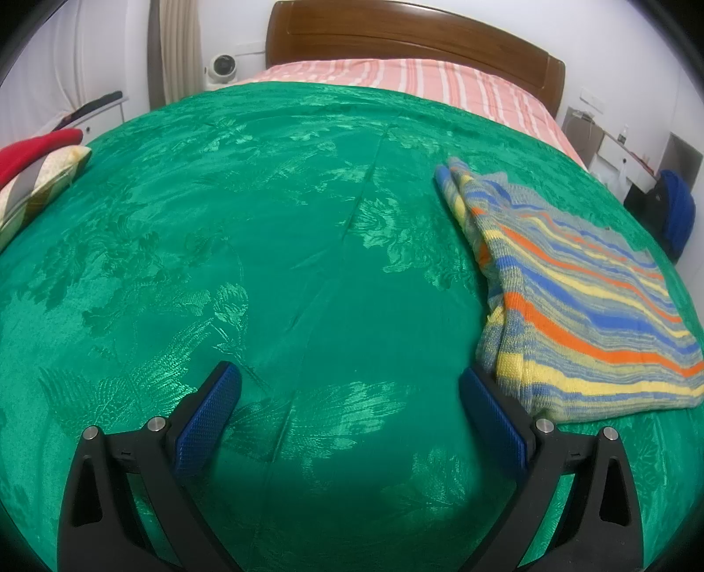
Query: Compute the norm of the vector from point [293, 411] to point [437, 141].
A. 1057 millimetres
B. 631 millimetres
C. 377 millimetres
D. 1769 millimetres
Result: C.
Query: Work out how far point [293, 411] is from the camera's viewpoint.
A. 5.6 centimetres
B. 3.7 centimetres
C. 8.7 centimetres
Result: C.
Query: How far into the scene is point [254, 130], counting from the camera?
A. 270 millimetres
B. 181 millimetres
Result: A.
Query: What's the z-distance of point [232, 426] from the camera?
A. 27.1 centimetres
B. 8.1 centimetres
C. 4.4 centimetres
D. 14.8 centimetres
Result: B.
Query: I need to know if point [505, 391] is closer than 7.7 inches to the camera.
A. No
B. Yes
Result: B.
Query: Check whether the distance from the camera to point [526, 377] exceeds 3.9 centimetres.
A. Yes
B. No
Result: A.
